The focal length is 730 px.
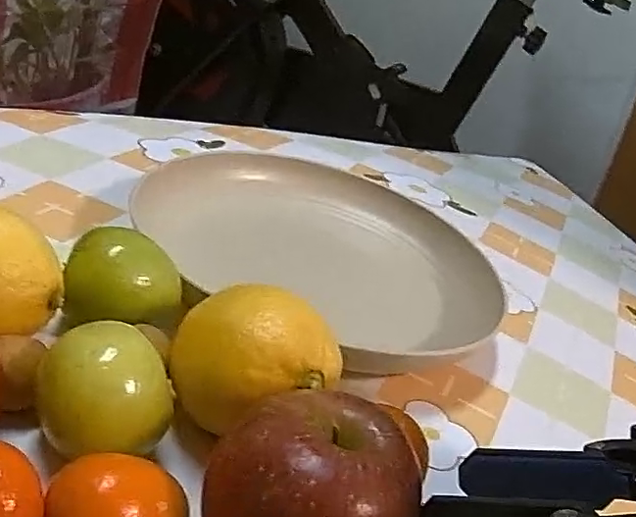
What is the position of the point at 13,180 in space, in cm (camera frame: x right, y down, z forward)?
(-17.1, -4.9, 39.6)

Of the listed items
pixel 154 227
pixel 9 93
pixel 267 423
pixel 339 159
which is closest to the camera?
pixel 267 423

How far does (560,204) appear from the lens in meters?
0.660

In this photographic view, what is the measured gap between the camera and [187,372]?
235 mm

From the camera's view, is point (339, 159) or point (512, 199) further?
point (512, 199)

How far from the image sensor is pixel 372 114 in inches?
52.34

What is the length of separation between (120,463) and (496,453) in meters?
0.126

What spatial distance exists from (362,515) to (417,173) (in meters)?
0.456

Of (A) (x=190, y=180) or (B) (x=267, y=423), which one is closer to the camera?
(B) (x=267, y=423)

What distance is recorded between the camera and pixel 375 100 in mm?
1310

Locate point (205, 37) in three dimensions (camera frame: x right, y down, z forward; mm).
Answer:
(-206, -452, 1443)

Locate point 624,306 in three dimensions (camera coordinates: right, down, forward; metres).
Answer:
(0.225, 0.024, 0.503)

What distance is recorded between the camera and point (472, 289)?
0.398 m

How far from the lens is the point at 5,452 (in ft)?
0.594

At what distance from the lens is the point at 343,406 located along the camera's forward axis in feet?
0.647

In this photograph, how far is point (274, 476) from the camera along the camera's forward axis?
0.566 ft

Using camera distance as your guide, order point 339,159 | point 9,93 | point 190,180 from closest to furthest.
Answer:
point 190,180
point 339,159
point 9,93

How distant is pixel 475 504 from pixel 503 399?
0.505 feet

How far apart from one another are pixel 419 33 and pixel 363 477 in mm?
1508

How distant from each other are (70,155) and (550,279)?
0.328 meters

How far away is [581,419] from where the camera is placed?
35.3 centimetres

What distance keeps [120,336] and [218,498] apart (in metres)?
0.068

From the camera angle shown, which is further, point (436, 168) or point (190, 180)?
point (436, 168)
